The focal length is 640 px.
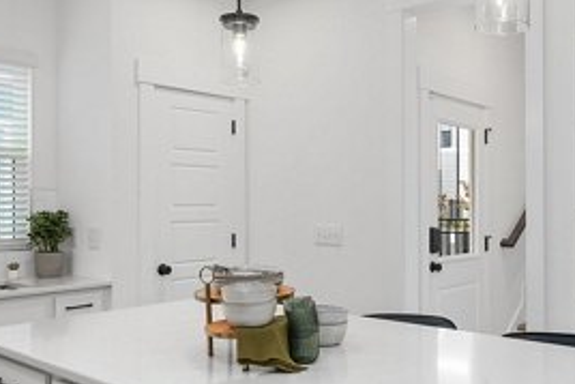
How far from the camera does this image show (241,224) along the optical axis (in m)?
4.45

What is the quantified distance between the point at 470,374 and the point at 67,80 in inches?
135

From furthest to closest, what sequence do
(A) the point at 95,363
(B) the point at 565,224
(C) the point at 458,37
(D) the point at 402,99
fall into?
(C) the point at 458,37 → (D) the point at 402,99 → (B) the point at 565,224 → (A) the point at 95,363

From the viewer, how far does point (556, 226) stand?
2952 mm

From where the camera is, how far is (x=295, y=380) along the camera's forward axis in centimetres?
154

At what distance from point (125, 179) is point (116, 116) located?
14.0 inches

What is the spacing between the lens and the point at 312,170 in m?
4.10

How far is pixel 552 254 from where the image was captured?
2.96 m

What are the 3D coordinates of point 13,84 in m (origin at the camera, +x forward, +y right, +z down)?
(4.19, -1.63, -0.64)

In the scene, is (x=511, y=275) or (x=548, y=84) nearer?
(x=548, y=84)

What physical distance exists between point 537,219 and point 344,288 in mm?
1322

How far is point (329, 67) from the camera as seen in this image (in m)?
4.02

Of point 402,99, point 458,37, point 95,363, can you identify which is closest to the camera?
point 95,363

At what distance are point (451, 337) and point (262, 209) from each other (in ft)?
8.46

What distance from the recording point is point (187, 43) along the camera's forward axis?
13.9ft

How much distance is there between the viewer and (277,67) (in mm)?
4340

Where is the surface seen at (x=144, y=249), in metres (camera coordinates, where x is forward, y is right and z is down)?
(3.94, -0.82, 0.35)

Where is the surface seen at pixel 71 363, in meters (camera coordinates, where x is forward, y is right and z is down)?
(1.77, -0.56, 0.46)

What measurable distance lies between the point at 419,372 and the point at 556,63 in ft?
6.59

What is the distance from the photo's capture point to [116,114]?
12.6 ft

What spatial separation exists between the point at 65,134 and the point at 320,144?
5.20 ft

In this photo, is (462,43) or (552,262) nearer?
(552,262)

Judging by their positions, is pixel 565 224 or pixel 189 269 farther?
pixel 189 269
